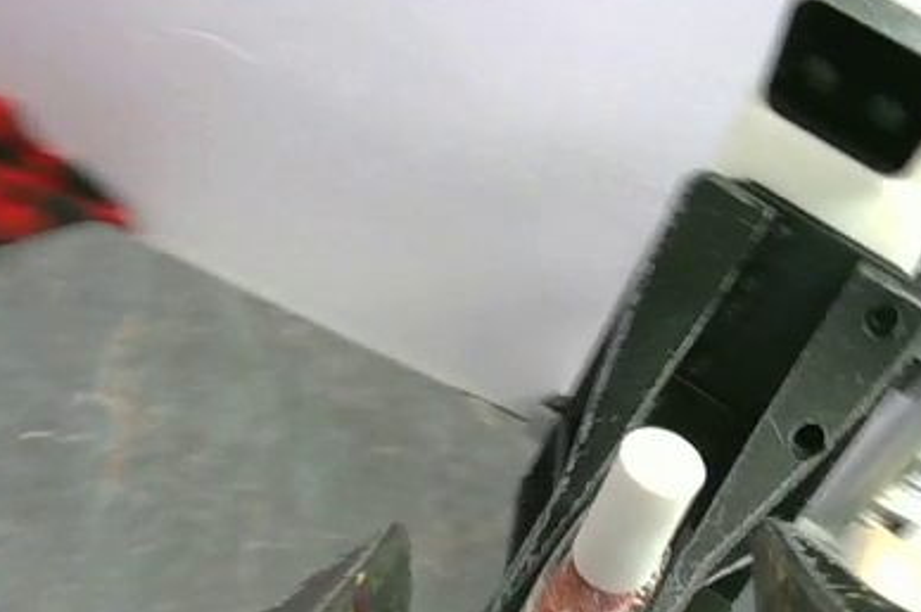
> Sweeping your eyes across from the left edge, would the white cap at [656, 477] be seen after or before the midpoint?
After.
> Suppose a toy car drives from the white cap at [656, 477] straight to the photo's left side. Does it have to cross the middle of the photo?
Yes.
